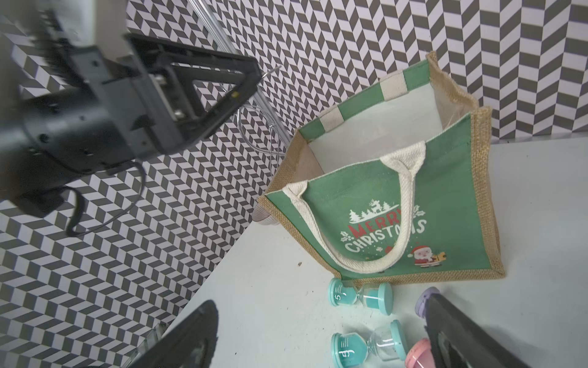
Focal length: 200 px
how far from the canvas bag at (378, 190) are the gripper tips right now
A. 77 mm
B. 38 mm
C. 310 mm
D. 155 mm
D
